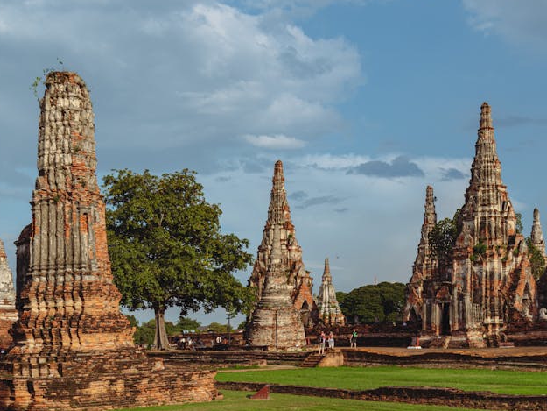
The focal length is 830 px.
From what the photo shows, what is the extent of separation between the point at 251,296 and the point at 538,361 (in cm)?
2002

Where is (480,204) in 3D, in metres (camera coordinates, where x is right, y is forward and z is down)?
(11.73, 46.52, -0.05)

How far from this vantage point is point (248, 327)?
3489 centimetres

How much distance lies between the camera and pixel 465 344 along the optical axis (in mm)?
37786

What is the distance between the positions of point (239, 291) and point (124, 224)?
629 cm

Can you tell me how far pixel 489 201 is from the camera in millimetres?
46383

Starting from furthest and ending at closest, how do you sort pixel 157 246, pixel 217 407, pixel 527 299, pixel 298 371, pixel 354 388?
pixel 527 299 → pixel 157 246 → pixel 298 371 → pixel 354 388 → pixel 217 407

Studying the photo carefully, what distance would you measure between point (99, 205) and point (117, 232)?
20.9 m

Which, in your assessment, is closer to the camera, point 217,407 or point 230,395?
point 217,407

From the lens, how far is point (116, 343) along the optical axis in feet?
58.6

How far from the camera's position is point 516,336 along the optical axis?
38.8 meters

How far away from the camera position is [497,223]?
46299 mm

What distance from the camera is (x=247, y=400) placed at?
16327 mm

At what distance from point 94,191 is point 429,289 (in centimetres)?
2568

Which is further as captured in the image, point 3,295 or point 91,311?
point 3,295

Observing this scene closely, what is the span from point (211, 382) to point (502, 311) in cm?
3110

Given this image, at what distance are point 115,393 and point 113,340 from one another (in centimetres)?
279

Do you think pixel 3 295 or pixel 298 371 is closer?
pixel 298 371

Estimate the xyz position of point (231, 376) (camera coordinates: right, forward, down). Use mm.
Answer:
(-1208, 23877, 4914)

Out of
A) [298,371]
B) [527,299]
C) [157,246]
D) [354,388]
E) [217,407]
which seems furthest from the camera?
[527,299]

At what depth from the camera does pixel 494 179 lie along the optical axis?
46.9 m

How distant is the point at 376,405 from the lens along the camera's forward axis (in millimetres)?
14682

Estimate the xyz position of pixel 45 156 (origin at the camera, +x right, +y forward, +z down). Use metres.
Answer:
(-5.06, 18.54, -1.08)
